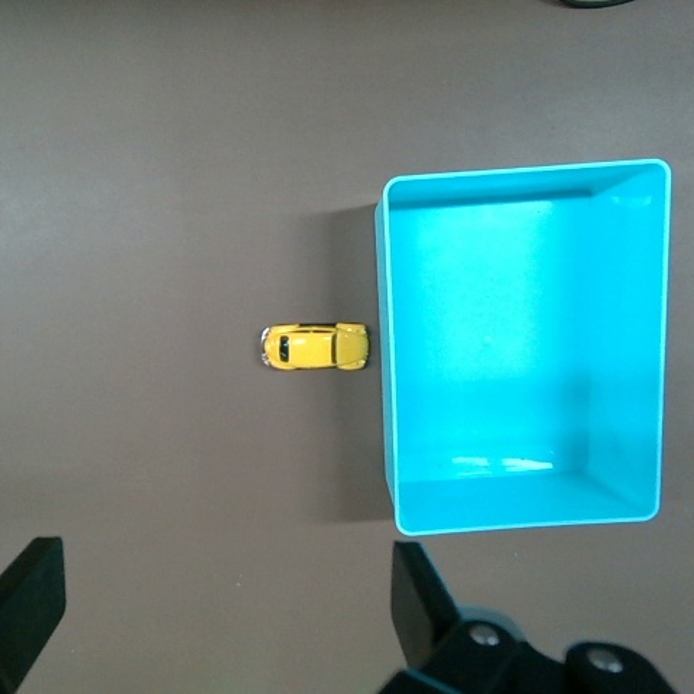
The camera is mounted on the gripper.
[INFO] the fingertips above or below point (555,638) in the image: Above
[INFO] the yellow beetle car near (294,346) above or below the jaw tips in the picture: Above
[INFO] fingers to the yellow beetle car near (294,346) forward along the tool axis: 39.7 cm
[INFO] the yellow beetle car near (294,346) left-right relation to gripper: Right
